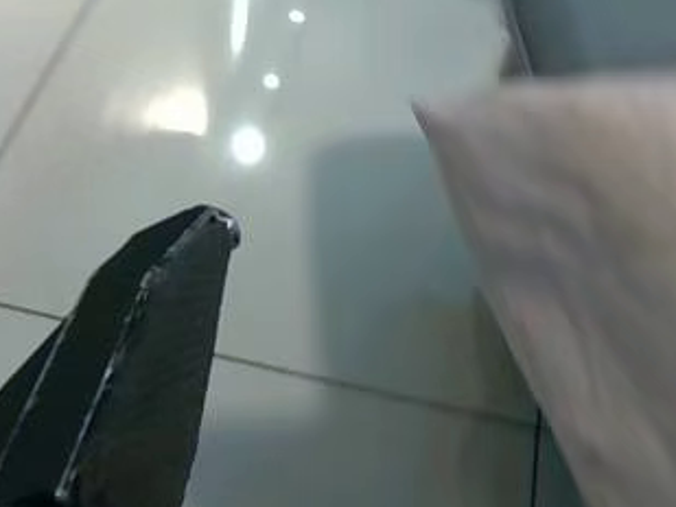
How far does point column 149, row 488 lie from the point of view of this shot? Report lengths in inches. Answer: 3
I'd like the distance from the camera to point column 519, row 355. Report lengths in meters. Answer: 0.48
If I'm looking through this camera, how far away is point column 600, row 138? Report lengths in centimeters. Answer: 45
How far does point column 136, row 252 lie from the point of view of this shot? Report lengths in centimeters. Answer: 9
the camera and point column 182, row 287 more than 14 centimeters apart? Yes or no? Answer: no
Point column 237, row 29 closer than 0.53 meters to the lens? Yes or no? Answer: no
